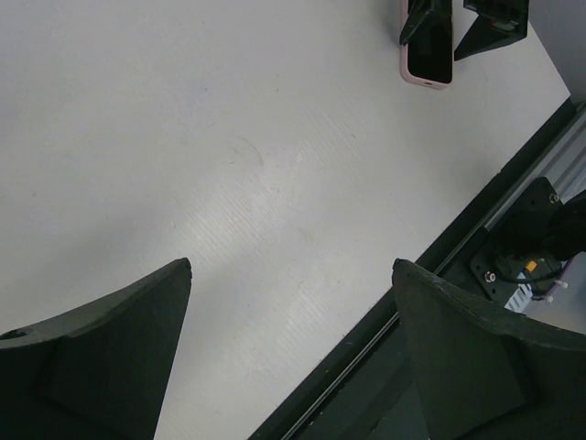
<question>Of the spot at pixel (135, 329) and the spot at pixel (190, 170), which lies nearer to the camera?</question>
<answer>That's the spot at pixel (135, 329).</answer>
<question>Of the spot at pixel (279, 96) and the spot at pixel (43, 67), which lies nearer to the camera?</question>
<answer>That's the spot at pixel (43, 67).</answer>
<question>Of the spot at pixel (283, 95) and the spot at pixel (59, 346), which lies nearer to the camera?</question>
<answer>That's the spot at pixel (59, 346).</answer>
